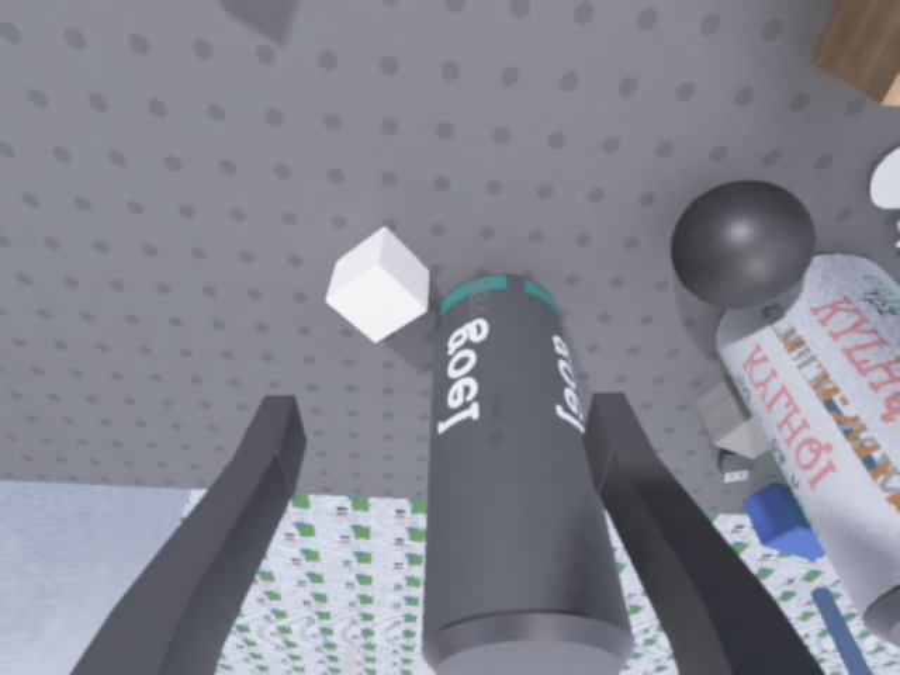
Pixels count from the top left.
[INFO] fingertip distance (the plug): 23.5 cm
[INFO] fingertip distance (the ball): 10.8 cm
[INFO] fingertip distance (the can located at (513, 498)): 3.3 cm
